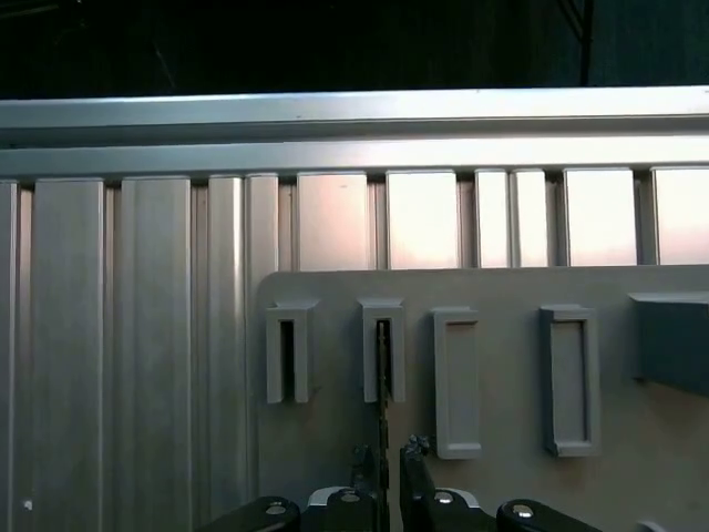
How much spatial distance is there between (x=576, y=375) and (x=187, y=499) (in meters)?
0.173

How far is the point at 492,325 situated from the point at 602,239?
0.064 metres

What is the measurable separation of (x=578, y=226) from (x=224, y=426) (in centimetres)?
17.9

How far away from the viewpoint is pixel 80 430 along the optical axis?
0.190m

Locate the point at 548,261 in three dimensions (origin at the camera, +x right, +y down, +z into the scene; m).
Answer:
(0.087, -0.005, 0.193)

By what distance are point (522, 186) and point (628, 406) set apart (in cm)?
10.4

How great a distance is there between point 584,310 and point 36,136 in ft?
0.821

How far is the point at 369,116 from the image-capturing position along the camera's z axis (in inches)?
7.64

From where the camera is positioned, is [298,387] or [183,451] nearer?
[298,387]

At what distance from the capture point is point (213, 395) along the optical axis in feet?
0.626

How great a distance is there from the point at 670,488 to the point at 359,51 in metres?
1.012

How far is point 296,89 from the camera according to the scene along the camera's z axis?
99.0cm

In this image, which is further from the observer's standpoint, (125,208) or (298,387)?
(125,208)

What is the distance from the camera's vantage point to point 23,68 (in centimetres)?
98.9

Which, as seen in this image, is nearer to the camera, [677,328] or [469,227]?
[677,328]

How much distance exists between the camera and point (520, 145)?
195mm

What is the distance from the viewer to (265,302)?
18.7 centimetres

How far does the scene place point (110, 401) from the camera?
19.1 cm

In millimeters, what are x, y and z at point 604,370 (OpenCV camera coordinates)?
(107, 42, 185)

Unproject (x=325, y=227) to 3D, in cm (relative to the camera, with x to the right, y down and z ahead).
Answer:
(-1.2, -1.9, 19.3)

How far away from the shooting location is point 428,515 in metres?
0.108
